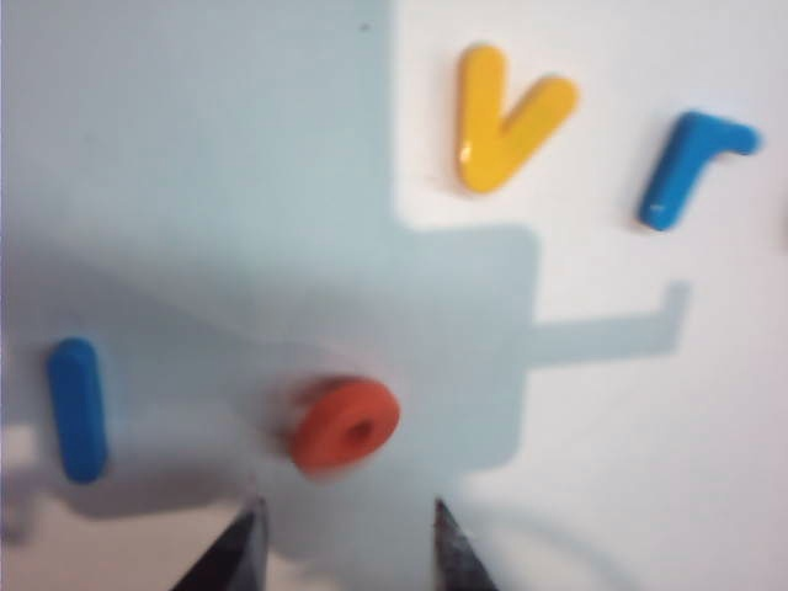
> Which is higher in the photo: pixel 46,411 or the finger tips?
pixel 46,411
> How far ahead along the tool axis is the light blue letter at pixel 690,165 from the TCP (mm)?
48
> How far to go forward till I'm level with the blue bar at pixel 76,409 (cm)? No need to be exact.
2
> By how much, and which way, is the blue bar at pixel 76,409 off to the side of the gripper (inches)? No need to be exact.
left 2
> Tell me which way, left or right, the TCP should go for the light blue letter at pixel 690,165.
right
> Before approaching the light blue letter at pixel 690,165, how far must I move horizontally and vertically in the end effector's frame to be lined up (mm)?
right 65 and up 45
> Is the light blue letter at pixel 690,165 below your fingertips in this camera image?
no
